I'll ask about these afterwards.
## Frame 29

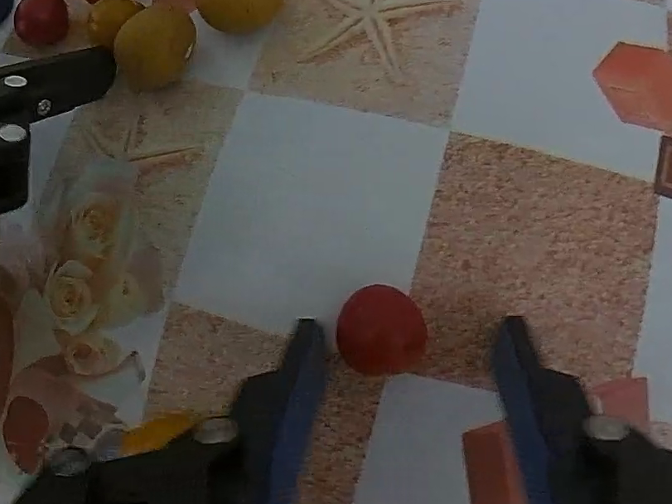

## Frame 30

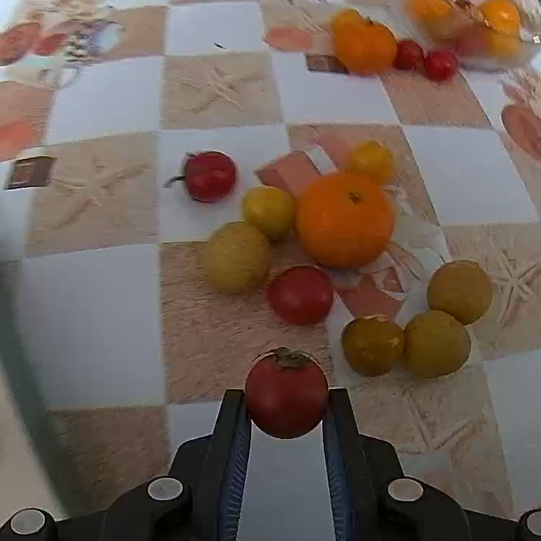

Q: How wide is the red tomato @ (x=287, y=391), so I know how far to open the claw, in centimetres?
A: It's about 2.1 cm across.
